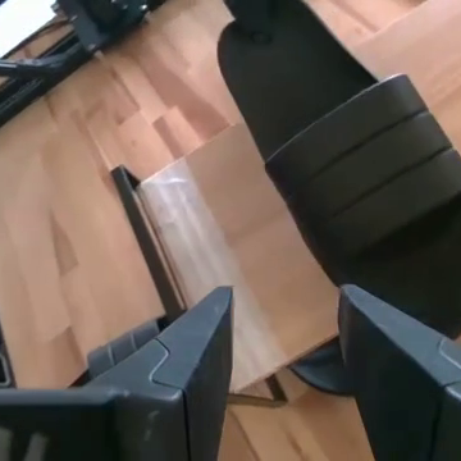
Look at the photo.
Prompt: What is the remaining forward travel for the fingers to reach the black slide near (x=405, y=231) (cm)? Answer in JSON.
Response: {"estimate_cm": 13.8}

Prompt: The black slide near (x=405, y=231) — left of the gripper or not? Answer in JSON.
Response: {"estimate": false}

